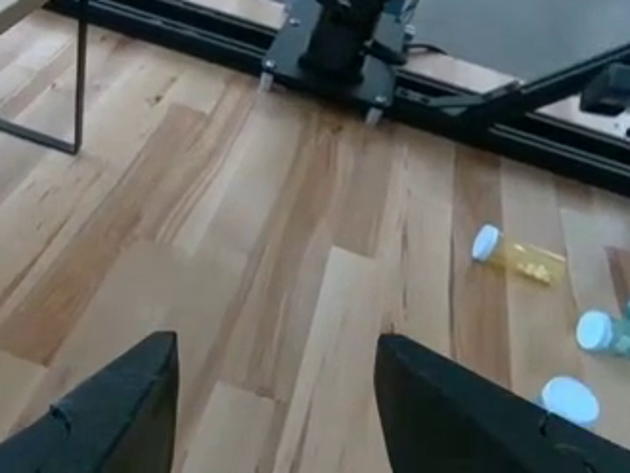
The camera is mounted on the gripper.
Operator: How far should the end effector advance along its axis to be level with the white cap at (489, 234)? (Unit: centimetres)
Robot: Roughly 34.4 cm.
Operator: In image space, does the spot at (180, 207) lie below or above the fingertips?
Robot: The spot at (180, 207) appears above the fingertips in the photo.
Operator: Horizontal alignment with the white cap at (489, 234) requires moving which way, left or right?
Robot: Right for the white cap at (489, 234).
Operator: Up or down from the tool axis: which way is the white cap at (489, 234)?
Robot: It's down.
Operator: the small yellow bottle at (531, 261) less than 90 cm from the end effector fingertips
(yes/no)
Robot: yes
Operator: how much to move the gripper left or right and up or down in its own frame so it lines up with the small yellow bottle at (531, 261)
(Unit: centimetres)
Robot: Shift 21.4 cm right and 10.7 cm down.
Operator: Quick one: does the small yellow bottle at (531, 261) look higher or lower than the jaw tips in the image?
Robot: In the image, the small yellow bottle at (531, 261) appears higher than the jaw tips.
